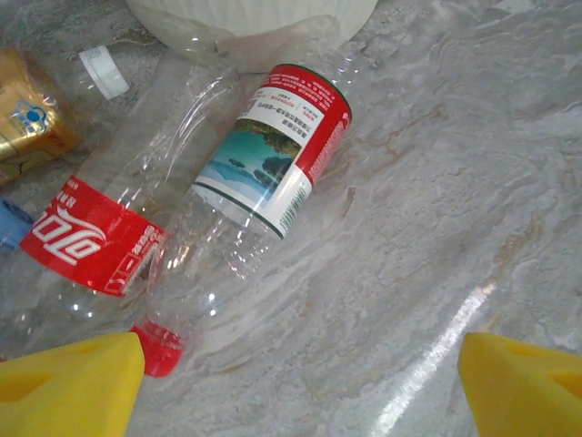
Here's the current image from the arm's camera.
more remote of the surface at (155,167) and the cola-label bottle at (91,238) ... the surface at (155,167)
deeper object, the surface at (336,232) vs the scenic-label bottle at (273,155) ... the surface at (336,232)
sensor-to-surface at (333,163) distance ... 26.3 cm
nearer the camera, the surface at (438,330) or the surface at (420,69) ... the surface at (438,330)
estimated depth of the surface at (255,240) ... 20.4 cm
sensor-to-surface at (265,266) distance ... 24.5 cm
